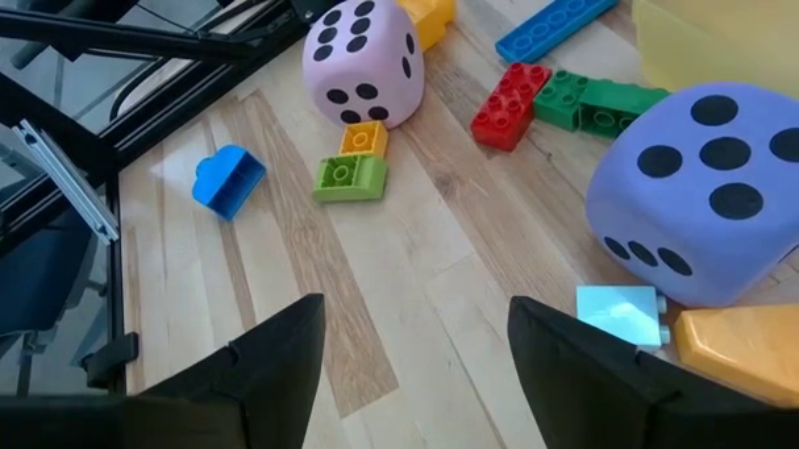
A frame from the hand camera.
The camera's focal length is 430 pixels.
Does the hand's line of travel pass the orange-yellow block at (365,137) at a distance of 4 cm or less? yes
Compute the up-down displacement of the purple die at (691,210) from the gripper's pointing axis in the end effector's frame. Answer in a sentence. In gripper coordinates, the vertical delta from the gripper's pointing axis to the purple die at (691,210) is 0.5 cm up.
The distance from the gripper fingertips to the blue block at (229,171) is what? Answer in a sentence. The blue block at (229,171) sits 32.8 cm from the gripper's fingertips.
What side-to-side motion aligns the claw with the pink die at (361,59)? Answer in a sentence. Compared with the fingertips, the pink die at (361,59) sits off to the side by 2.4 cm to the left.
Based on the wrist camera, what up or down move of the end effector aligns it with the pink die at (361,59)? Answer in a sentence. Viewed through the wrist-mounted camera, the pink die at (361,59) is displaced vertically from the gripper's boresight by 6.9 cm up.
